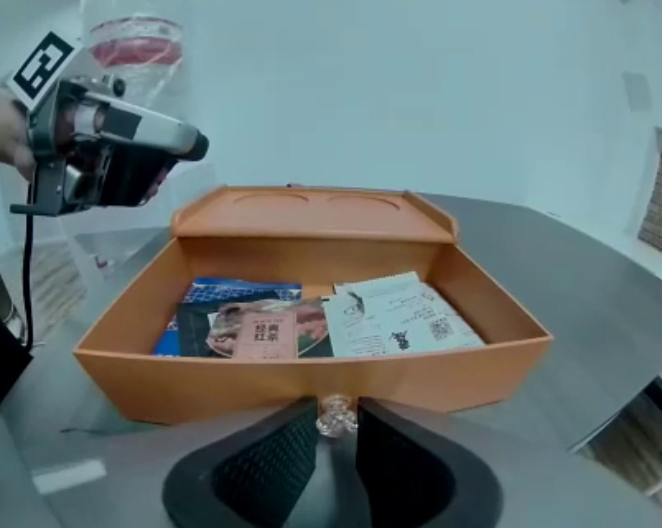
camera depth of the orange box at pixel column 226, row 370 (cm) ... 9.9
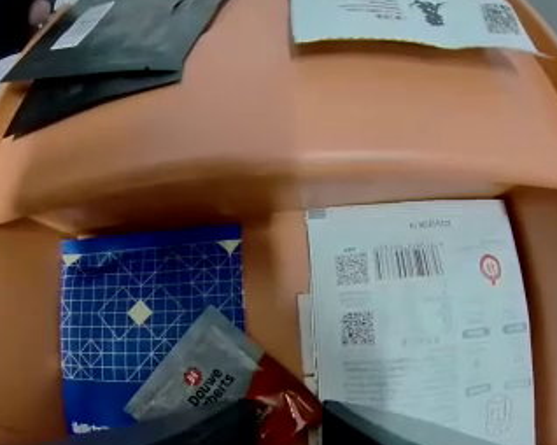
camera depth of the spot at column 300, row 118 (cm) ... 7.0
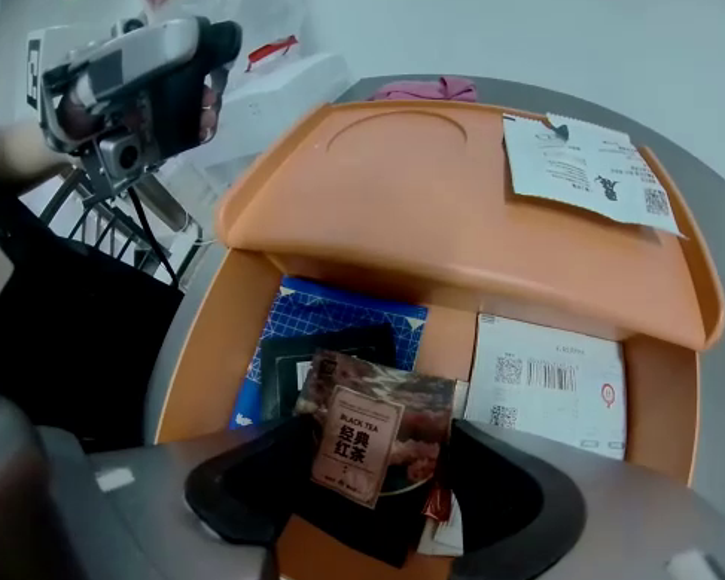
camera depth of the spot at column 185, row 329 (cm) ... 17.1
